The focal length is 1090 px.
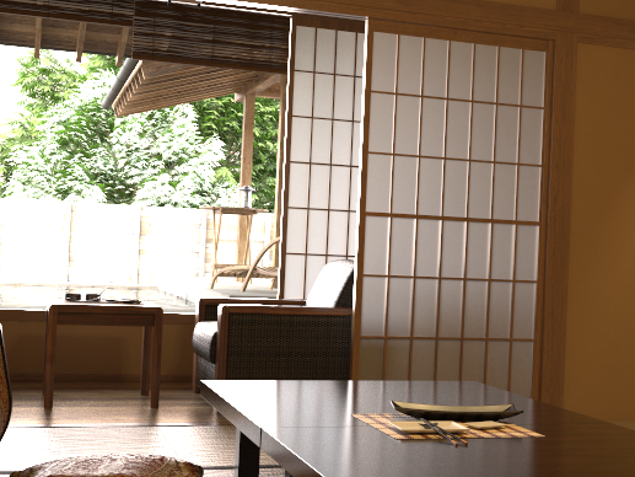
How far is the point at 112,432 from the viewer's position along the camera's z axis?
4.75 meters

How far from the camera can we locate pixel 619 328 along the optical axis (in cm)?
554

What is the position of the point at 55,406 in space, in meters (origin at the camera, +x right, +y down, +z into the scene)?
(-1.27, 0.82, 5.45)

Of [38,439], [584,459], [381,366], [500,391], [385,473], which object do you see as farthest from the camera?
[381,366]

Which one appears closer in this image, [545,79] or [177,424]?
[177,424]

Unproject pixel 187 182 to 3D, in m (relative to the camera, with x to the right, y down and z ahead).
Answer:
(-2.08, -0.90, 17.79)

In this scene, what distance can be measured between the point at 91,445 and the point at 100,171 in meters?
12.9

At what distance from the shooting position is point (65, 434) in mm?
4641

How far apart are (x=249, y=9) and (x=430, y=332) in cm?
288

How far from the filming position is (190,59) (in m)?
6.75

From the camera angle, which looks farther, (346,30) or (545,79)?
(346,30)

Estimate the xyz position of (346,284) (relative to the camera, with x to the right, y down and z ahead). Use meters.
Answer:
(0.16, 0.24, 5.68)

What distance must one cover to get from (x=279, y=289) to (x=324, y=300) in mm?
1005

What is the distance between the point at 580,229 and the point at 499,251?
3.58 metres

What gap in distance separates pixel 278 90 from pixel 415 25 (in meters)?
6.27

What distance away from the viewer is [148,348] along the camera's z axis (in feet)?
19.5

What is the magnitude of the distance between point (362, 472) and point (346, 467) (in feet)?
0.19

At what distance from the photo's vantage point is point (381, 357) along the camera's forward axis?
26.4 feet

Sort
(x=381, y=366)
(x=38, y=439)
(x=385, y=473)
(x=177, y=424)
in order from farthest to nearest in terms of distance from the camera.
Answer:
(x=381, y=366) → (x=177, y=424) → (x=38, y=439) → (x=385, y=473)

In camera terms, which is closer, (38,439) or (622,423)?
(38,439)

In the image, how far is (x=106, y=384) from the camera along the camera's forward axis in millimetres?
6382

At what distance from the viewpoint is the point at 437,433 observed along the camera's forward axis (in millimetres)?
2711

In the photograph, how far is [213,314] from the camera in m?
6.12
